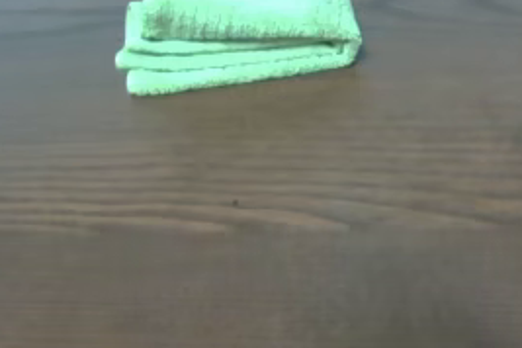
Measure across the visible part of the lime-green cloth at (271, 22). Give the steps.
Real span ≈ 15.4 cm
Opposite edges: (125, 42), (353, 11)
Apparent span = √((353 - 125)² + (42 - 11)²) = 230 px
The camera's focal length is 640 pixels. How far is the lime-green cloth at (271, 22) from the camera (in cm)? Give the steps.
Depth = focal length × real span / apparent span = 640 × 15.4 / 230 = 42.9 cm
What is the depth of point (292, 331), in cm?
28.0
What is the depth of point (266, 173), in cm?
36.1
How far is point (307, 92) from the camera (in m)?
0.42
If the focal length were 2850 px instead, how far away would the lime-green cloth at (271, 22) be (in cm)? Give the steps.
Depth = focal length × real span / apparent span = 2850 × 15.4 / 230 = 190.8 cm
